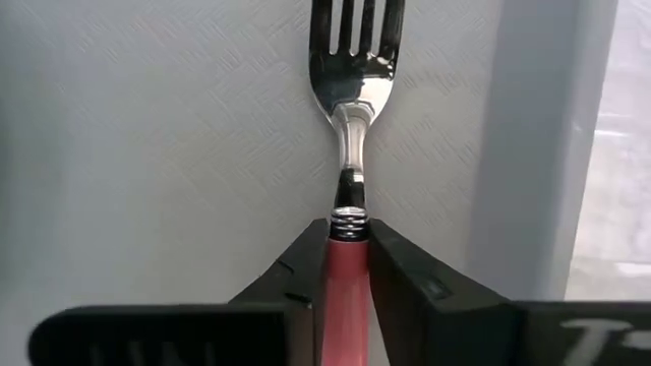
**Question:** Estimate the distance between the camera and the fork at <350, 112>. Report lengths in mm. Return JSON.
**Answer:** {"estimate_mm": 101}

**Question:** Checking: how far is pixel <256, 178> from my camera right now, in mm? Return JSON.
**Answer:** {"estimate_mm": 111}

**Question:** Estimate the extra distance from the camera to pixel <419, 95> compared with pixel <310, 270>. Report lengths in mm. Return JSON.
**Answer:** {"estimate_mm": 36}

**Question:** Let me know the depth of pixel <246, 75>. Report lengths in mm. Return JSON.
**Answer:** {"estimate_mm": 107}

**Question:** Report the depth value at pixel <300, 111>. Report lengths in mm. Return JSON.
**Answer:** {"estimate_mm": 108}

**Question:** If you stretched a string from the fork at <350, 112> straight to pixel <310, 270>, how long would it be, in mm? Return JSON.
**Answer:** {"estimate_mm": 52}

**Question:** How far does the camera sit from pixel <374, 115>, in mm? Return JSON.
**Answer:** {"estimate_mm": 102}

